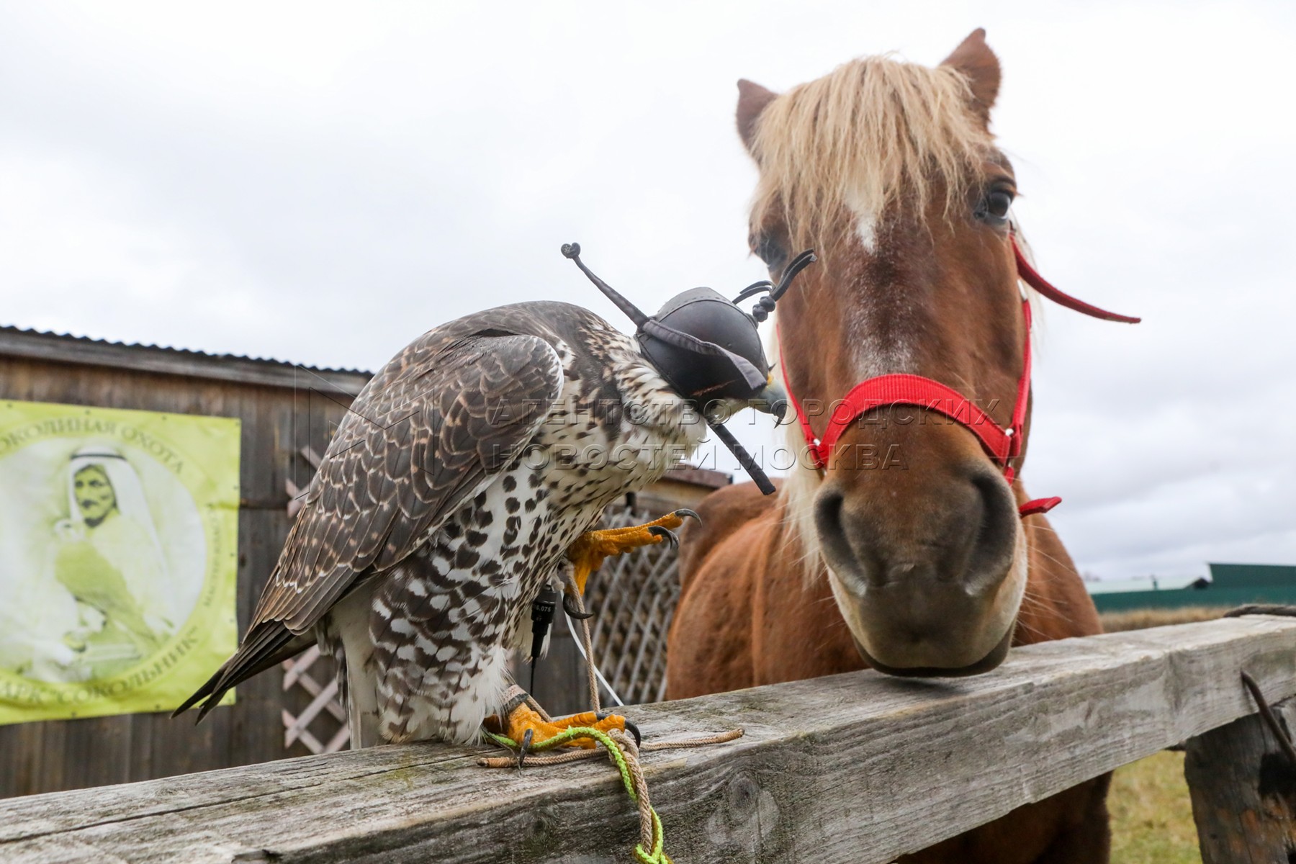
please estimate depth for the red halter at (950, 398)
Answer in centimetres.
70.6 cm
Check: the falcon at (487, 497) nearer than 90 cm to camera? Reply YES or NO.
YES
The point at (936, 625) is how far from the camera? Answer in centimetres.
64.4 cm
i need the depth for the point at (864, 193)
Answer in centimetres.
81.5 cm
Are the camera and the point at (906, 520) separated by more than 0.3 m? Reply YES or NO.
YES
